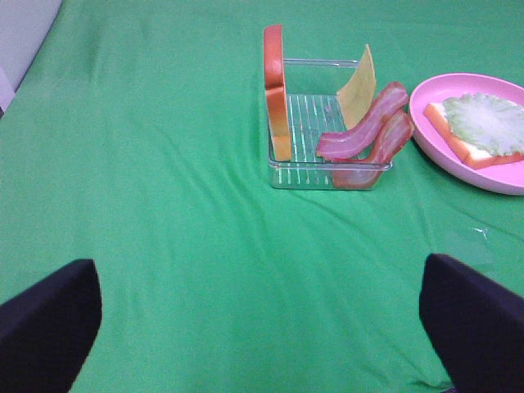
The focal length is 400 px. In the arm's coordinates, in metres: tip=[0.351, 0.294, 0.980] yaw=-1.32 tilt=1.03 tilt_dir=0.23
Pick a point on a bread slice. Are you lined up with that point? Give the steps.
Bread slice: pixel (477, 159)
Spot straight below the gripper: below the image
Offset right in the image: about 0.271 m
Offset up in the image: about 0.264 m
Image right, in the arm's axes = (cos(yaw), sin(yaw)) = (cos(-1.32), sin(-1.32)) = (0.248, -0.969)
Image up, in the arm's axes = (-sin(yaw), cos(yaw)) = (0.969, 0.248)
Move = offset right * image right + offset up * image up = 0.271 * (0.248, -0.969) + 0.264 * (0.969, 0.248) = (0.323, -0.197) m
Target = tip + move = (0.351, 0.294) + (0.323, -0.197) = (0.674, 0.097) m
Length of the move = sqrt(0.323^2 + (-0.197)^2) = 0.378 m
Lined up (within 0.02 m)? 0.378 >= 0.02, so no
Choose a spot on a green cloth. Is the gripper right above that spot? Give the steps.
Green cloth: pixel (242, 286)
Spot straight below the gripper: below the image
Offset right in the image: about -0.003 m
Offset up in the image: about 0.107 m
Image right, in the arm's axes = (cos(yaw), sin(yaw)) = (cos(-1.32), sin(-1.32)) = (0.248, -0.969)
Image up, in the arm's axes = (-sin(yaw), cos(yaw)) = (0.969, 0.248)
Move = offset right * image right + offset up * image up = -0.003 * (0.248, -0.969) + 0.107 * (0.969, 0.248) = (0.103, 0.029) m
Target = tip + move = (0.351, 0.294) + (0.103, 0.029) = (0.454, 0.323) m
Length of the move = sqrt(0.103^2 + 0.029^2) = 0.107 m
Lined up (within 0.02 m)? 0.107 >= 0.02, so no
